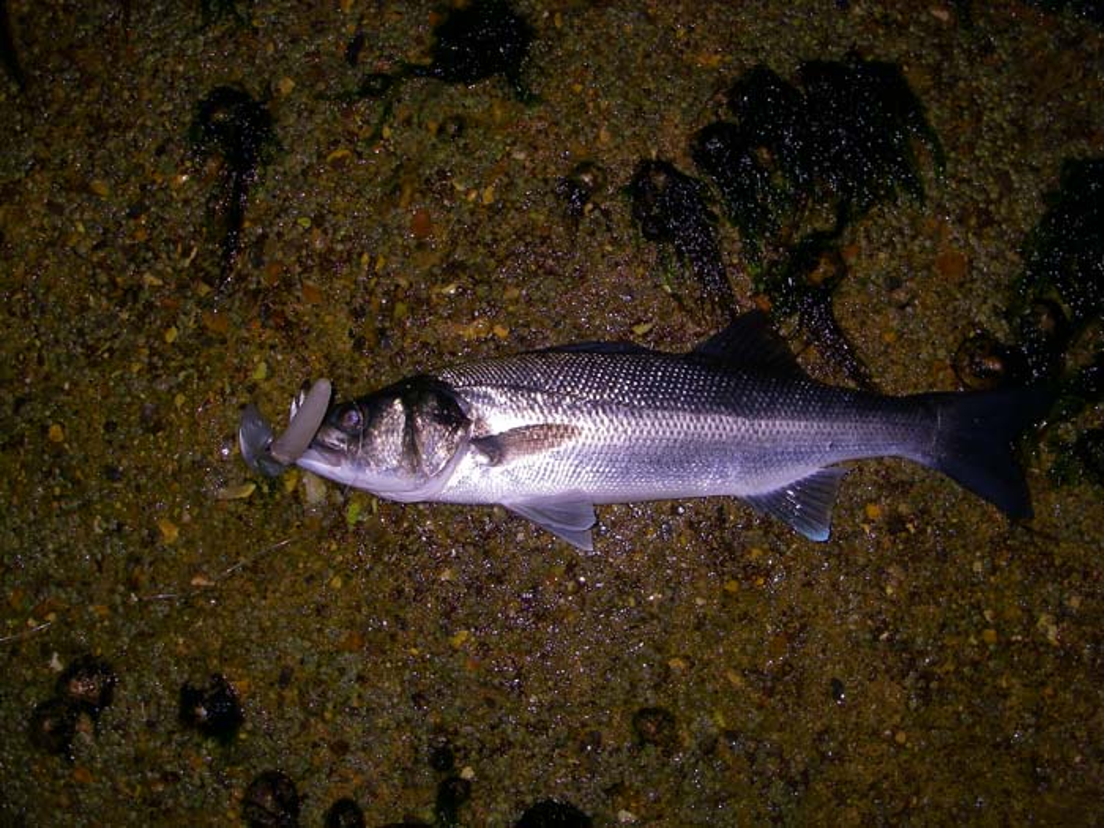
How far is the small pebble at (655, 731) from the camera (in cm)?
75.0
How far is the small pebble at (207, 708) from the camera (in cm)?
75.4
